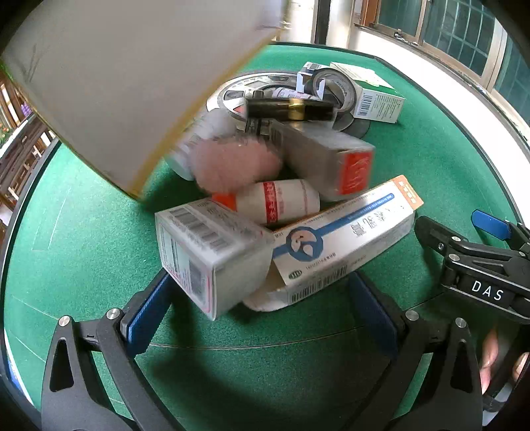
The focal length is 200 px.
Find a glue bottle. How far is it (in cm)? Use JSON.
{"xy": [269, 202], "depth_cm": 11.0}
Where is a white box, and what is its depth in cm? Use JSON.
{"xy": [214, 252], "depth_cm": 7.1}
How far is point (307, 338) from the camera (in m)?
0.09
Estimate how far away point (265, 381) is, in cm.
8.2
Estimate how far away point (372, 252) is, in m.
0.11
